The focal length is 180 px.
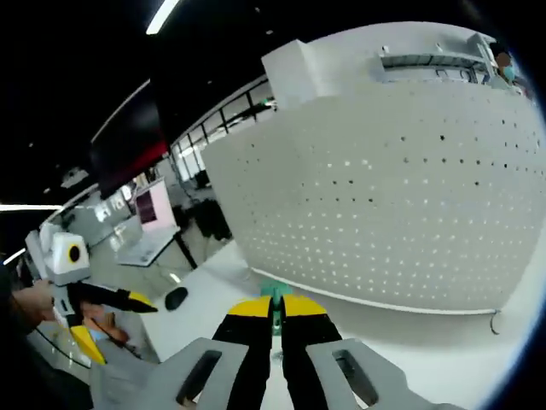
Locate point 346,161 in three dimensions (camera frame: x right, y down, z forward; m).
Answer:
(0.091, -0.064, 0.216)

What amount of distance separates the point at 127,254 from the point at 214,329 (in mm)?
699

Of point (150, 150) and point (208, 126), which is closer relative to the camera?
point (150, 150)

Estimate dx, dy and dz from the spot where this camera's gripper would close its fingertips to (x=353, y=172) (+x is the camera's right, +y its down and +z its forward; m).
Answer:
(0.089, -0.106, 0.089)

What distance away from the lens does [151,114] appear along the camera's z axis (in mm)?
483

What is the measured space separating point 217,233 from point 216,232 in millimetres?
20

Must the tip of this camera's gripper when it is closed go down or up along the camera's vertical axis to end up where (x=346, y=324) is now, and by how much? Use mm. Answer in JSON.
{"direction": "down", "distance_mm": 163}

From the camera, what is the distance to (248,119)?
3741mm

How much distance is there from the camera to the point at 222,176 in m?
0.399

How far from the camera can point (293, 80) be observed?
6.970ft

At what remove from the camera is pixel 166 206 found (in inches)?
28.42

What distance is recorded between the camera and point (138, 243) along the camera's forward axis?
733mm

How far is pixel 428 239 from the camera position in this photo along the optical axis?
0.597ft

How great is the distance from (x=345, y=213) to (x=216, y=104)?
189.34 inches

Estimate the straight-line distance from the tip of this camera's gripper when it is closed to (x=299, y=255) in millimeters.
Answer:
243

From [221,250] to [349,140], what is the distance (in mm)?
636

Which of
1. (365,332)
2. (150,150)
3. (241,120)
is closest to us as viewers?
(365,332)

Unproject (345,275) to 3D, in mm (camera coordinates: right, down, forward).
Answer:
(131, 121, 311)

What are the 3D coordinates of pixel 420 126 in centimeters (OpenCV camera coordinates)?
(15.8, -9.3, 13.5)

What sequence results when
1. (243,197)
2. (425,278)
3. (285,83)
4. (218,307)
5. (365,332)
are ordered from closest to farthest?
(425,278) → (365,332) → (243,197) → (218,307) → (285,83)

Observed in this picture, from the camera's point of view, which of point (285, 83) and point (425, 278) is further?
point (285, 83)

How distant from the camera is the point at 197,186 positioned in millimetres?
2897

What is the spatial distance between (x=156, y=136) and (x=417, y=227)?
77.7cm

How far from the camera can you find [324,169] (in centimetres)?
24.1

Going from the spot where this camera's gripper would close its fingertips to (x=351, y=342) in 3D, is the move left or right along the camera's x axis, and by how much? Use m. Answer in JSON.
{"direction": "right", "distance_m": 0.018}

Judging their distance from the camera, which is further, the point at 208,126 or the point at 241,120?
the point at 208,126

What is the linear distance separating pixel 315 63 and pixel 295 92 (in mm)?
593
